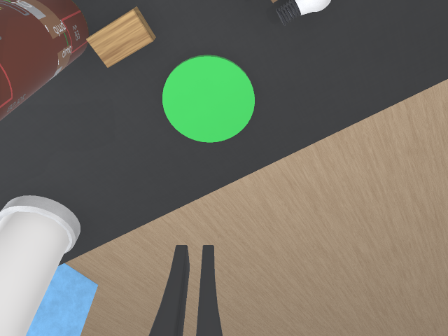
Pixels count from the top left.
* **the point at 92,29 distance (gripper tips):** 22.0 centimetres
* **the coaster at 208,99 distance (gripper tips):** 19.4 centimetres
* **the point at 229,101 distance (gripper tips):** 19.5 centimetres
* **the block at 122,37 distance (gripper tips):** 19.7 centimetres
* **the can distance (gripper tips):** 15.5 centimetres
